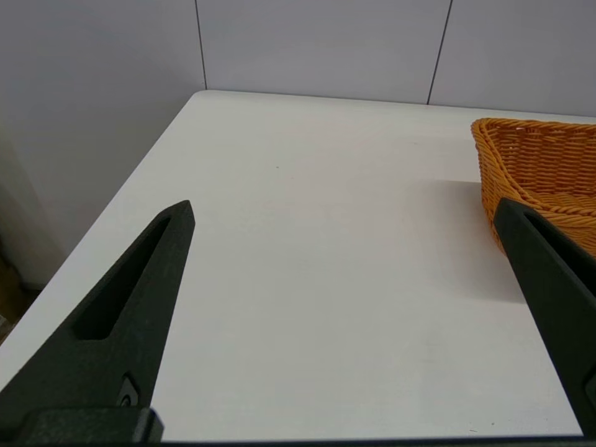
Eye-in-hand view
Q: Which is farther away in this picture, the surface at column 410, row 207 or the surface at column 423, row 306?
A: the surface at column 410, row 207
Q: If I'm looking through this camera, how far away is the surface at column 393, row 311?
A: approximately 34.6 cm
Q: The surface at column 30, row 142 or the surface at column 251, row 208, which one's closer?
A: the surface at column 251, row 208
